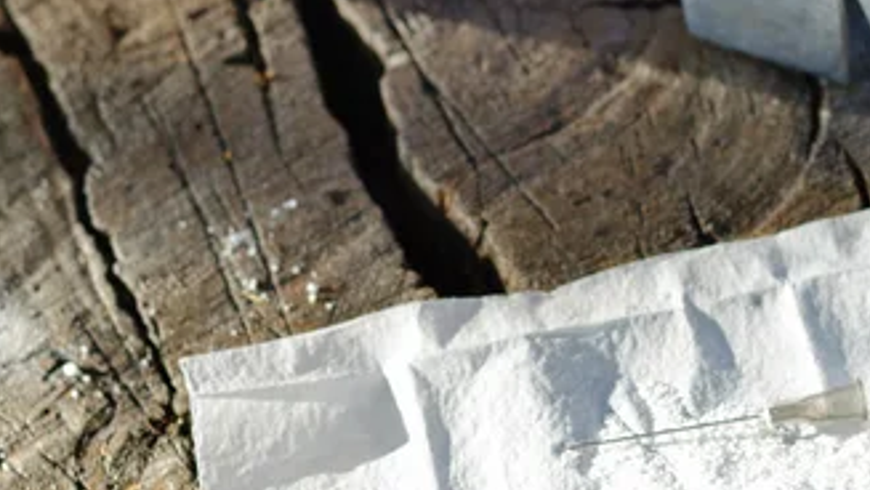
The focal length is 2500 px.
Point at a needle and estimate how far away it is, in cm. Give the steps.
Pixel: (661, 432)
Edge pixels: (565, 448), (764, 416)
Apparent size = √((764 − 565)² + (448 − 416)²) = 202 px
Real size ≈ 3.2 cm
Depth = focal length × real size ÷ apparent size = 2500 × 3.2 ÷ 202 = 39.6 cm
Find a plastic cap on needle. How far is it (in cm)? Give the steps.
Pixel: (823, 406)
Edge pixels: (767, 416), (866, 400)
Apparent size = √((866 − 767)² + (416 − 400)²) = 100 px
Real size ≈ 1.6 cm
Depth = focal length × real size ÷ apparent size = 2500 × 1.6 ÷ 100 = 40.0 cm
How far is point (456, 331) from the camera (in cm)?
40.5
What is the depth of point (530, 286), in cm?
41.9
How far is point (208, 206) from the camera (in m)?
0.437
